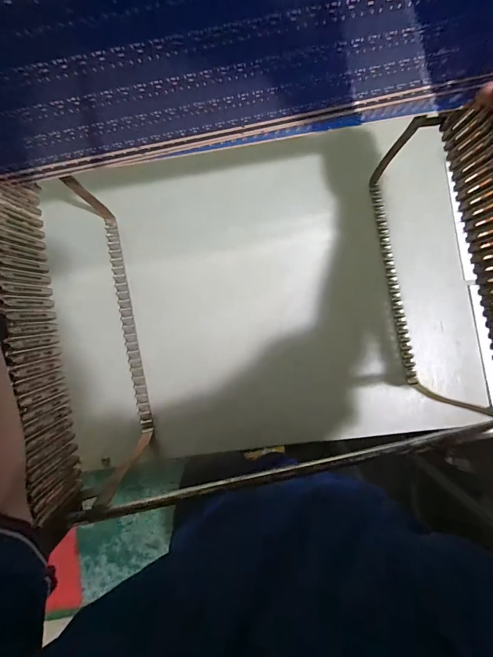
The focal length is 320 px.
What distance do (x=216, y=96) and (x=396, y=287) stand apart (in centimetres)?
41.8

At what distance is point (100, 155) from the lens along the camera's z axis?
0.29 meters

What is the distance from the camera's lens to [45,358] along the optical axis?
359 millimetres

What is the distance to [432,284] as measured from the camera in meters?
0.51

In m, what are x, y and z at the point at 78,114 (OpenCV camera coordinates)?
(-0.124, -0.160, 0.225)

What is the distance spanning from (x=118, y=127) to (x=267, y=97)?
12.4 cm

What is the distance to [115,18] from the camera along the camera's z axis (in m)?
0.15

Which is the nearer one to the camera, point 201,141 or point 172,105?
point 172,105

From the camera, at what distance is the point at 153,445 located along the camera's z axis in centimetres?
52.7

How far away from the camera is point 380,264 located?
525mm

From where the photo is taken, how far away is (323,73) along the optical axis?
0.22 meters

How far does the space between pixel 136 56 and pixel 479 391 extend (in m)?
0.63

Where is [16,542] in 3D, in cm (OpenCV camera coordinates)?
(-16.4, 15.1, 26.0)

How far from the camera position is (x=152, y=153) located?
0.30 meters

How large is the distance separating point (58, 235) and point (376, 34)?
0.53m

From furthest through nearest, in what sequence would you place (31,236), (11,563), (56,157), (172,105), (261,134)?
1. (31,236)
2. (261,134)
3. (56,157)
4. (11,563)
5. (172,105)

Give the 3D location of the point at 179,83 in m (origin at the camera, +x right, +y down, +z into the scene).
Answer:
(-0.047, -0.173, 0.207)

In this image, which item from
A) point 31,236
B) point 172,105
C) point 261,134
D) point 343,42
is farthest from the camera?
point 31,236

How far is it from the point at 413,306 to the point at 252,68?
461 millimetres

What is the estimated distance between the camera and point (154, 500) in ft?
1.17

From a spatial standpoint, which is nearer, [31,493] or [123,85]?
[123,85]

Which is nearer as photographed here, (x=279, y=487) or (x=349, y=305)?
(x=279, y=487)

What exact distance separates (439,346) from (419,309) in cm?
6.8
